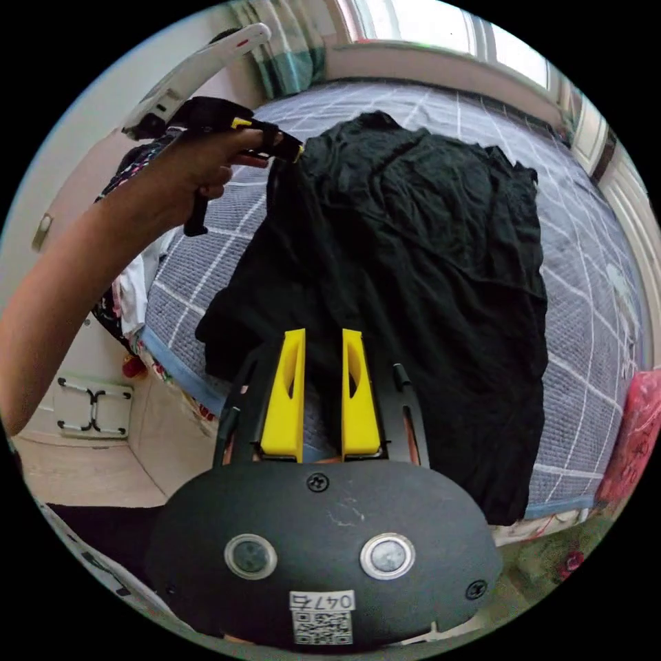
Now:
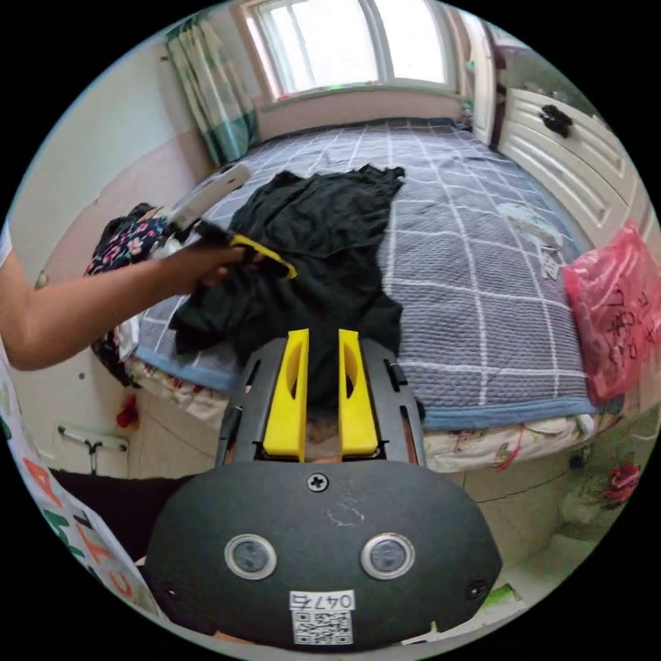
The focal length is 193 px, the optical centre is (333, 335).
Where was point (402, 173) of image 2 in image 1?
[535, 177]
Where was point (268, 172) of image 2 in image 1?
[346, 109]
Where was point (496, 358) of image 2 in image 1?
[572, 460]
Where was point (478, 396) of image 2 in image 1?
[548, 494]
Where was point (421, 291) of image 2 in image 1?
[558, 375]
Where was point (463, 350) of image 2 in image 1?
[560, 450]
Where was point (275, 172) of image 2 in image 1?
[357, 110]
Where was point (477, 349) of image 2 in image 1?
[568, 451]
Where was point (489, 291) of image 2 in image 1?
[592, 385]
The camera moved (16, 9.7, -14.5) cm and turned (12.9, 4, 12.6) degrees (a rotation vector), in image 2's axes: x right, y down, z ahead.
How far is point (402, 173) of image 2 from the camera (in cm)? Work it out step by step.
Match in image 1: (535, 177)
Lens distortion: too large to triangulate
Depth by eye ≈ 45.1 cm
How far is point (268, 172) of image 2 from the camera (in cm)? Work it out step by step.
Match in image 1: (346, 109)
Lens distortion: too large to triangulate
Depth by eye ≈ 69.8 cm
